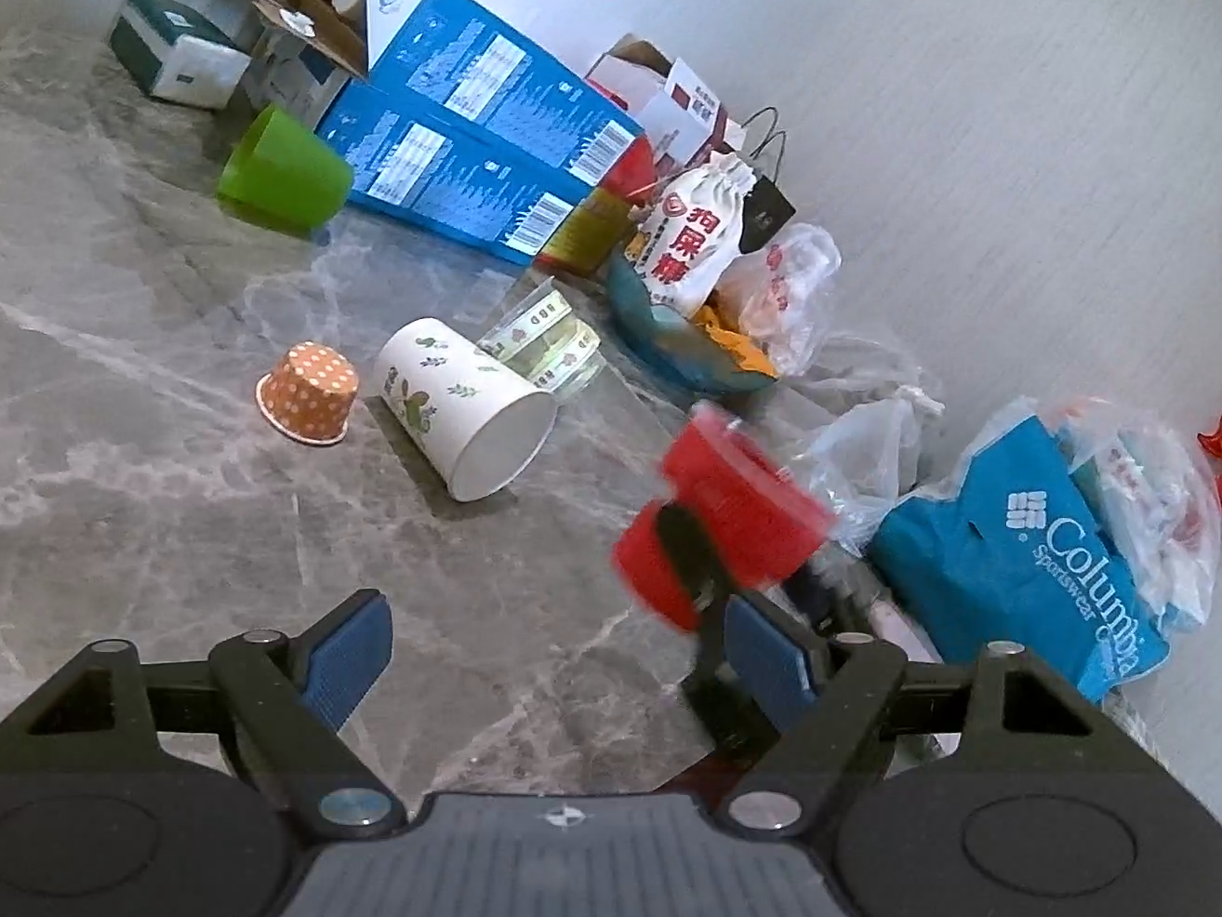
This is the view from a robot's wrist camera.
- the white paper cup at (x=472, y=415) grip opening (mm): 57
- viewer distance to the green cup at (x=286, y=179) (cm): 41.7
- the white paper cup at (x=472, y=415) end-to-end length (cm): 9.5
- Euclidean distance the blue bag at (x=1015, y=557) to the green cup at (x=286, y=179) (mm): 785
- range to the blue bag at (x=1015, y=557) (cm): 64.3
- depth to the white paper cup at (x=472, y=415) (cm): 31.6
